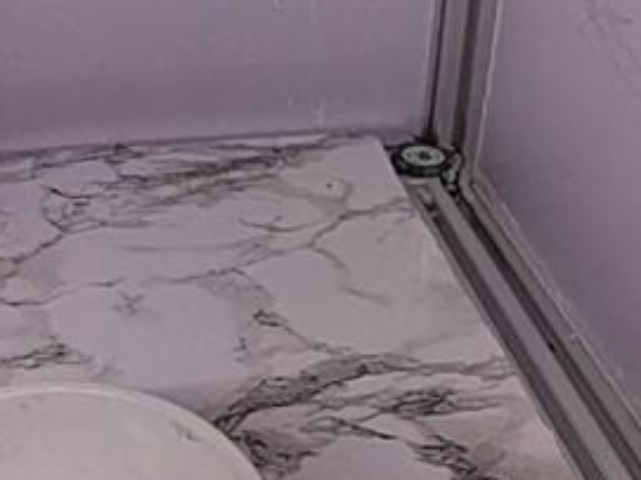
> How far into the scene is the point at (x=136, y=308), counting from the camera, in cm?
Approximately 34.9 cm.
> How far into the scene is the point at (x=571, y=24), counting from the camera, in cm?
Approximately 38.6 cm.
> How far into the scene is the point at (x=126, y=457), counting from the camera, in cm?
Approximately 22.4 cm.
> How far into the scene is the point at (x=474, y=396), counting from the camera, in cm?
Approximately 31.2 cm.
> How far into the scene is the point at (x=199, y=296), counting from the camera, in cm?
Approximately 35.8 cm.
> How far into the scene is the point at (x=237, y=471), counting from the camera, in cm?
Approximately 20.9 cm.
